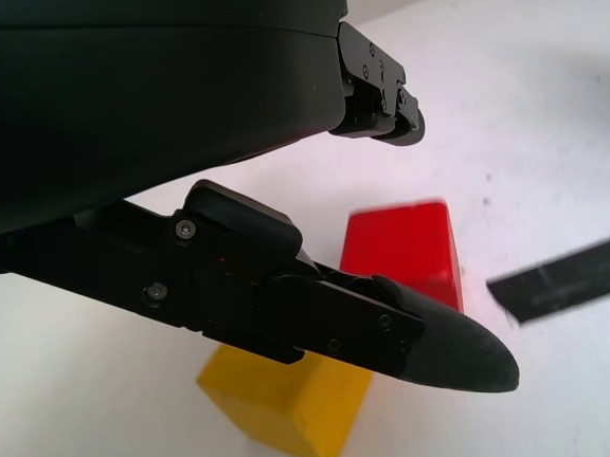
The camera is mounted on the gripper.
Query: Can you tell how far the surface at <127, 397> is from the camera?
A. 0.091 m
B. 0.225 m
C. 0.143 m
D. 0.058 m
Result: B. 0.225 m
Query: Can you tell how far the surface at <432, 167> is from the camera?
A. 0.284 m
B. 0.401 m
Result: A. 0.284 m
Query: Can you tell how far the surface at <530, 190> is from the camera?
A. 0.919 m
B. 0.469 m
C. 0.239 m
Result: C. 0.239 m
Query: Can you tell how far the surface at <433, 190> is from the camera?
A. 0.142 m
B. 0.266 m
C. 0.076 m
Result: B. 0.266 m
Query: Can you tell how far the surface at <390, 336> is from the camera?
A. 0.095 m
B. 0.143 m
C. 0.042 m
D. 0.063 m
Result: A. 0.095 m
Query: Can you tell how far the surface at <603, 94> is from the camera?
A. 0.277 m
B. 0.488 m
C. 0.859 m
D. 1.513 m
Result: A. 0.277 m
